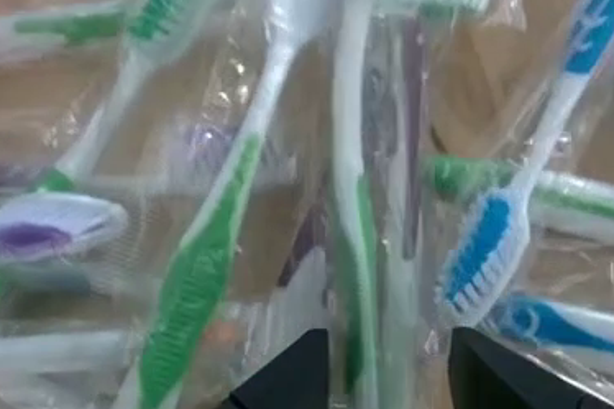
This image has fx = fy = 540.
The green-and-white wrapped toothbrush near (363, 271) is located 2 centimeters from the end effector's fingertips.
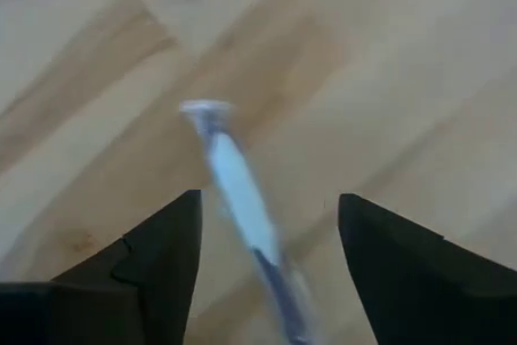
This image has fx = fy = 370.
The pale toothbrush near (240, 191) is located 5 centimeters from the end effector's fingertips.
